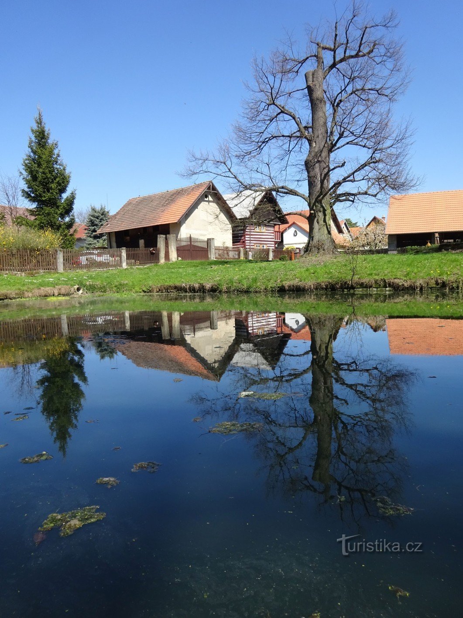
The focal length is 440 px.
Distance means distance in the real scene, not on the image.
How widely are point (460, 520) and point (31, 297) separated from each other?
1853 cm

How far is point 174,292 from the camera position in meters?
19.1

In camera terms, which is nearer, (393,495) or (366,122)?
(393,495)

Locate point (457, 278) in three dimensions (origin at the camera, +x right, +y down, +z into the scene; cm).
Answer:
(698, -95, 1362)

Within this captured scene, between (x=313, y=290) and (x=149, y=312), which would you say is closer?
(x=149, y=312)

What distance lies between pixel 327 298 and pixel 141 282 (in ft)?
32.0

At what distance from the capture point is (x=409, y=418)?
11.2 feet

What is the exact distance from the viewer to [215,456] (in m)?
2.87

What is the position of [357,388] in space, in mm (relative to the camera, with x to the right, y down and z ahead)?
(1190, 747, 4172)

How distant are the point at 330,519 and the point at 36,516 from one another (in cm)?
152

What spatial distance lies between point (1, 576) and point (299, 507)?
4.57ft

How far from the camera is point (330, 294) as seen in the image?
14.7 meters

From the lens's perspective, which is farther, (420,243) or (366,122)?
(420,243)

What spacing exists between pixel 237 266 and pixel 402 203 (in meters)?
22.8

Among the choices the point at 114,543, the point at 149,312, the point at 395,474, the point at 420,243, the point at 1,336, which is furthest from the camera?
the point at 420,243

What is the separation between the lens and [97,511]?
2.34 meters

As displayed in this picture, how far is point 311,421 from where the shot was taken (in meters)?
3.37

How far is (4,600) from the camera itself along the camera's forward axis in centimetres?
176

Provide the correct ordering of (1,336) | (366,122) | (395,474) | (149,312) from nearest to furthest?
(395,474) < (1,336) < (149,312) < (366,122)

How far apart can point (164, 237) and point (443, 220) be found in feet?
70.8

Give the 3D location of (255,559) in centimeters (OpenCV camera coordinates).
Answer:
(10, 109, 193)

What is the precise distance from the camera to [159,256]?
30.7 metres

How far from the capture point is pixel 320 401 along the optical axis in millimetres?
3830
